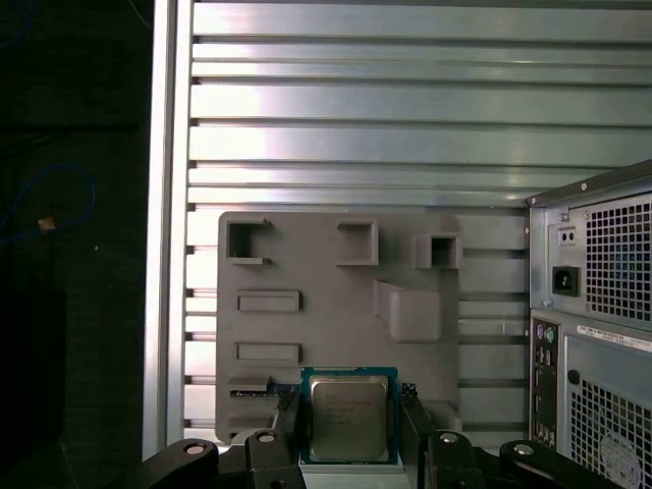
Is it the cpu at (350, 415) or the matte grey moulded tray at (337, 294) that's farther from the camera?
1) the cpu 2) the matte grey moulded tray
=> 2
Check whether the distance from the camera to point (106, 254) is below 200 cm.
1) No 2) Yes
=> 2
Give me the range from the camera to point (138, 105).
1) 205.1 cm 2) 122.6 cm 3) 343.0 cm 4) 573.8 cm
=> 2
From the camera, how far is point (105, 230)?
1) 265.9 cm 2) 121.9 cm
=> 2
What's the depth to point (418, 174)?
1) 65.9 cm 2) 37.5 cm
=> 2
